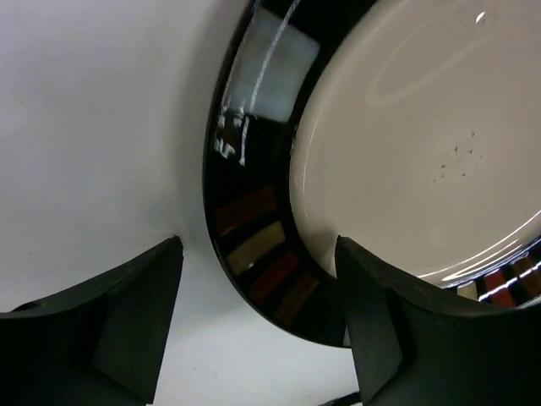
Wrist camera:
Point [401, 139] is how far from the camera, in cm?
14.0 cm
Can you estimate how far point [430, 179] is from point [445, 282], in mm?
71 mm
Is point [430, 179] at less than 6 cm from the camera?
nope
